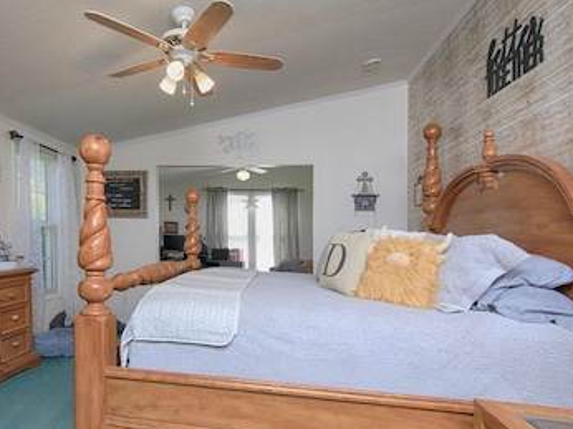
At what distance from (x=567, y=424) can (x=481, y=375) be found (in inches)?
9.9

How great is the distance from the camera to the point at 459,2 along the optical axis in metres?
2.62

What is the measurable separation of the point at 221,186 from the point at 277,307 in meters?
6.30

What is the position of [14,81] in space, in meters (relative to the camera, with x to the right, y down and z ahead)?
(-1.95, -0.95, 2.34)

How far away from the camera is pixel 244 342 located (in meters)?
1.42

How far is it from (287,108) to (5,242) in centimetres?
305

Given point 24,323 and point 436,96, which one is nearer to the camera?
point 24,323

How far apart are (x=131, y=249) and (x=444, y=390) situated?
367 cm

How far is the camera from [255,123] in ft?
13.6

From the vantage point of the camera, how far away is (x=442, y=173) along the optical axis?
3151mm

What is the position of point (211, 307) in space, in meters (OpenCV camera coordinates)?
(-0.32, 0.38, 1.44)

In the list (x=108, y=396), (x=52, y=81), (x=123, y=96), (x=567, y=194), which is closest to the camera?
(x=108, y=396)

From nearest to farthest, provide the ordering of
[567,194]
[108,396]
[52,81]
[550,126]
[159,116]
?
[108,396] → [567,194] → [550,126] → [52,81] → [159,116]

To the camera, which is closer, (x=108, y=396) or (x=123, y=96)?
(x=108, y=396)

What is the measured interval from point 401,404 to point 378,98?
323 cm

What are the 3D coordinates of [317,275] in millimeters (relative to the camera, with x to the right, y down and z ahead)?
(155, 417, 2551)

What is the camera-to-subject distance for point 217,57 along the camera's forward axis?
204cm

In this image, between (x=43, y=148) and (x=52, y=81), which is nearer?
(x=52, y=81)

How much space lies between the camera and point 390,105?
13.1ft

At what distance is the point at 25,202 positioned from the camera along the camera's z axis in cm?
301

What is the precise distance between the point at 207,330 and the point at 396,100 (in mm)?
3282

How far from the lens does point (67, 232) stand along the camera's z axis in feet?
11.9

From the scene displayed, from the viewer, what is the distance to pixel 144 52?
233 centimetres
